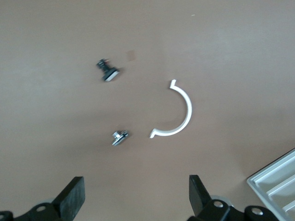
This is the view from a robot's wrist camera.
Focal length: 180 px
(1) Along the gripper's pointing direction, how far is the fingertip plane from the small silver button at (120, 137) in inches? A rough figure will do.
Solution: 16 inches
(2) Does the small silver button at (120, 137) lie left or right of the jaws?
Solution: Left
